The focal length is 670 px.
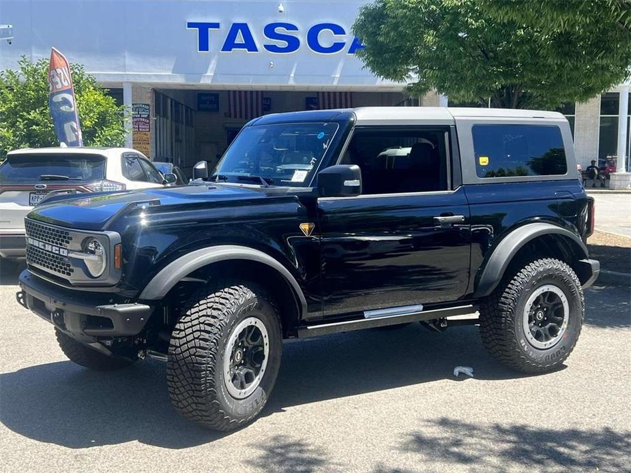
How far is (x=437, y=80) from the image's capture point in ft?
41.9

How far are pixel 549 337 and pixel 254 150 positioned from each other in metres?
2.91

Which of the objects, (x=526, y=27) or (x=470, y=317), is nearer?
(x=470, y=317)

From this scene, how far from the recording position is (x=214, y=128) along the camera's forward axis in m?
38.3

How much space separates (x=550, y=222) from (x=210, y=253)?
9.83ft

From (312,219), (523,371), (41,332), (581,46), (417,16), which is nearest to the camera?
(312,219)

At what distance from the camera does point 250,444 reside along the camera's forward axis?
416 cm

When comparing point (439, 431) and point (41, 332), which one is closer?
point (439, 431)

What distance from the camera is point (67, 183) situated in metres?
8.66

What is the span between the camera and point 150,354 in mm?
4414

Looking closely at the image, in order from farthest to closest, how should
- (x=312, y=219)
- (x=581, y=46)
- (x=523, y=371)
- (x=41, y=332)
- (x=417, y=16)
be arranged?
1. (x=417, y=16)
2. (x=581, y=46)
3. (x=41, y=332)
4. (x=523, y=371)
5. (x=312, y=219)

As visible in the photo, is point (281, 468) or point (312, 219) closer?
point (281, 468)

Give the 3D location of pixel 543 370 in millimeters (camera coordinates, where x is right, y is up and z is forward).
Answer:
(1869, -1100, 5512)

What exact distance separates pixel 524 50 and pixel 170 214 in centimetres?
832

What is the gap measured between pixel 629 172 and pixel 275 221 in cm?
3066

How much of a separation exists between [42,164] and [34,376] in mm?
4214

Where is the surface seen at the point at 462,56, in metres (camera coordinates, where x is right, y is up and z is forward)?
(2.55, 3.13, 11.68)

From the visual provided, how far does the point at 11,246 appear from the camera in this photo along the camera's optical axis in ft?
28.8

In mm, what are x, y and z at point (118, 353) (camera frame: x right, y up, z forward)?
(-1331, -790, 4535)

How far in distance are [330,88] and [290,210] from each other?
2212 centimetres

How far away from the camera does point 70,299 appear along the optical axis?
13.7ft

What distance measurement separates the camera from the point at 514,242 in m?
5.30

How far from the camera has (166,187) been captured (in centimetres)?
535
